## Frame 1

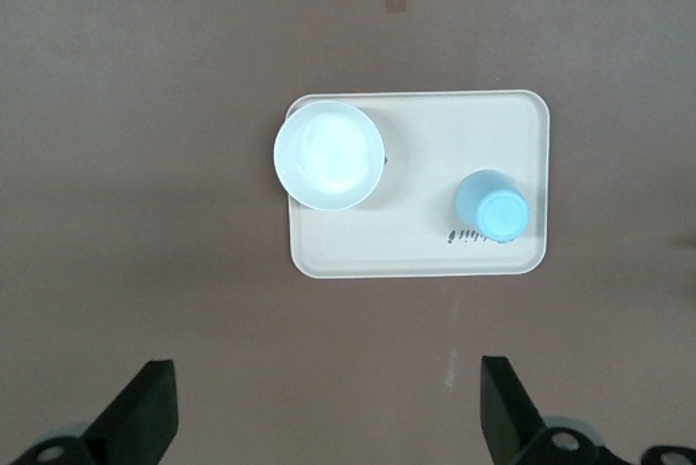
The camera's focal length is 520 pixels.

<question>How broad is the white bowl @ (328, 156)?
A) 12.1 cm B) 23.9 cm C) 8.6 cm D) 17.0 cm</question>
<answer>A)</answer>
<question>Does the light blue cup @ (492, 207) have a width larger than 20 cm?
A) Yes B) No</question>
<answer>B)</answer>
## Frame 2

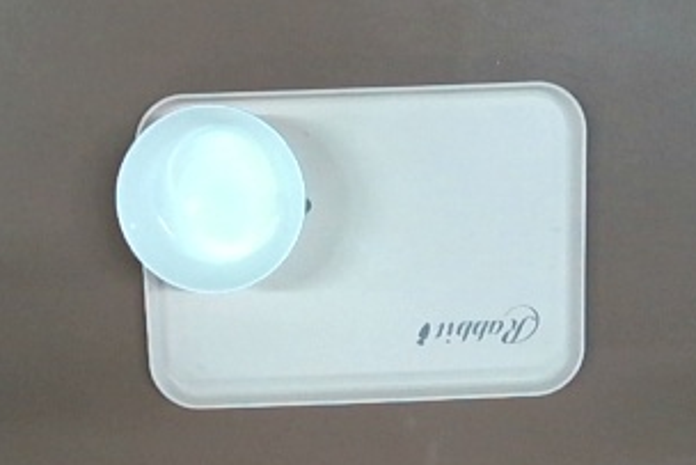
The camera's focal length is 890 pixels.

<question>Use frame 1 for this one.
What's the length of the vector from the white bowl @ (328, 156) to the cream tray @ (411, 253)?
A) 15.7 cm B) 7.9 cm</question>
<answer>A)</answer>
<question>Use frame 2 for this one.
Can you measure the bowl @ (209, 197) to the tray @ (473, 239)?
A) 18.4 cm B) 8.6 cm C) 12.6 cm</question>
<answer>A)</answer>
